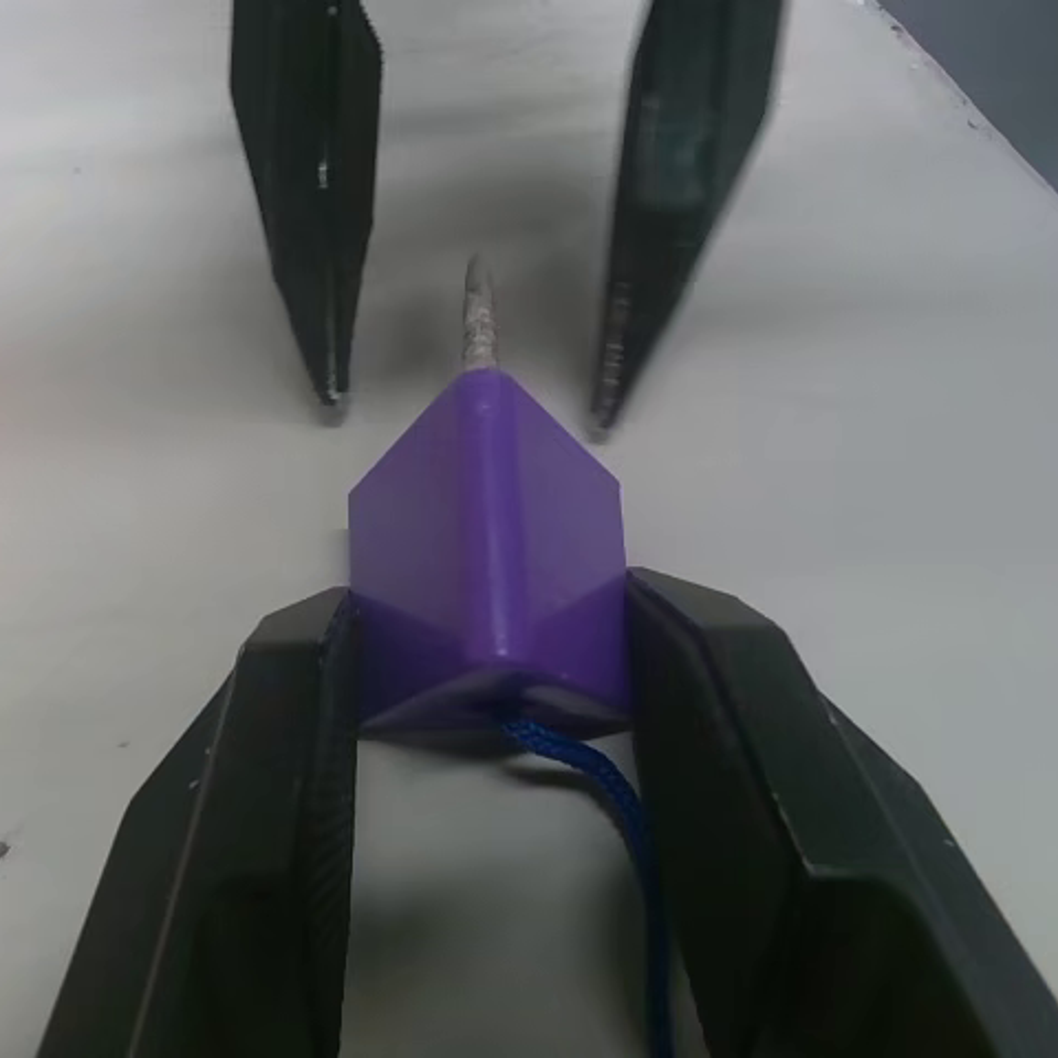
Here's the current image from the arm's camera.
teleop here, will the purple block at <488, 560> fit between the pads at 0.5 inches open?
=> no
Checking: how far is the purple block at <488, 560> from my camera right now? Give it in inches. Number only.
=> 3.1
